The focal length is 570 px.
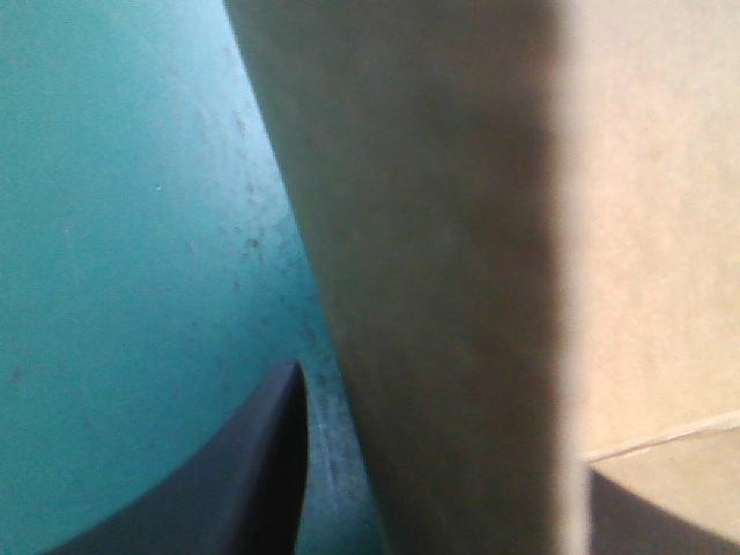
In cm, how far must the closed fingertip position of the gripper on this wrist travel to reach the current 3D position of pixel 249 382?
13.7

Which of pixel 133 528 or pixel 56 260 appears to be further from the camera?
pixel 56 260

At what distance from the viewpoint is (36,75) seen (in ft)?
0.773

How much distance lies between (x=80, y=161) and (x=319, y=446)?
0.156 meters

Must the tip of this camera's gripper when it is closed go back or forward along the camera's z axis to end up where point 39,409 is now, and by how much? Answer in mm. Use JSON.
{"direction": "forward", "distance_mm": 115}

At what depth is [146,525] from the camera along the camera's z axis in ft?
0.213

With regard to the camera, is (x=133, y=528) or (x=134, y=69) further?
(x=134, y=69)

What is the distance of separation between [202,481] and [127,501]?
0.198 m

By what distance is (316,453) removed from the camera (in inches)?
9.78

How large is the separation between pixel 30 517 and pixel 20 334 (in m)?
0.076

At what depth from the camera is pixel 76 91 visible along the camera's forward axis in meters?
0.237

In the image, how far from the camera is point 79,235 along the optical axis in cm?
23.5

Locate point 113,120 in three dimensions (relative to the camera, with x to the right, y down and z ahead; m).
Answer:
(-0.103, -0.053, 0.237)

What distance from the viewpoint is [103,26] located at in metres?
0.239

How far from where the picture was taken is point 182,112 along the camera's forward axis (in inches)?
9.45

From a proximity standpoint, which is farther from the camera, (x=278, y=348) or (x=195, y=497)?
(x=278, y=348)

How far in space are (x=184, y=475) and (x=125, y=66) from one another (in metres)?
0.208

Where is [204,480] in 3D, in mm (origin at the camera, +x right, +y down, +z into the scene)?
(-21, 30, 75)

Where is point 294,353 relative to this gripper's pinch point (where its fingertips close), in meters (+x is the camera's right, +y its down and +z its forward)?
(-0.032, 0.014, 0.126)

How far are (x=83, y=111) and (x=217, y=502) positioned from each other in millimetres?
212

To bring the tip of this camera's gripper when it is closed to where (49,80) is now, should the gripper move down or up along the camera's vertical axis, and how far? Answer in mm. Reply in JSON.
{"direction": "up", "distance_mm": 100}

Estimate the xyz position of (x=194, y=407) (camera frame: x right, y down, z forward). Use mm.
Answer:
(-72, 67, 242)

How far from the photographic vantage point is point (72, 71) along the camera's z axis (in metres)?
0.237

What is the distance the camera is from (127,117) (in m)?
0.238

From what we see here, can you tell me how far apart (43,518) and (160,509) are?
215 millimetres
